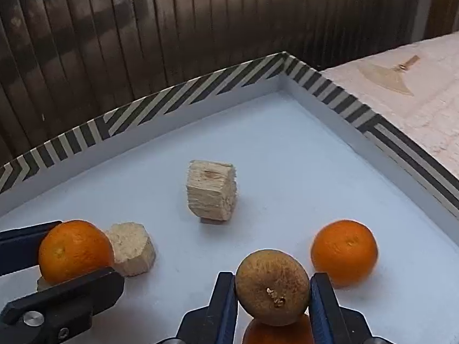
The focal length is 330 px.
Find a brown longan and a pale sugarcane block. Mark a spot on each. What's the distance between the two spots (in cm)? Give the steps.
Brown longan: pixel (272, 287), depth ~ 10.7 cm
Pale sugarcane block: pixel (211, 189), depth ~ 16.3 cm
Difference across the image ~ 4.5 cm
Depth difference = 16.3 - 10.7 = 5.6 cm
Distance = sqrt(difference across the image**2 + depth difference**2) = sqrt(4.5**2 + 5.6**2) = 7.2 cm
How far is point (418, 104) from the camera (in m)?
0.269
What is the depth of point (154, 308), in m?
0.150
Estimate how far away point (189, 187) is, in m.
0.165
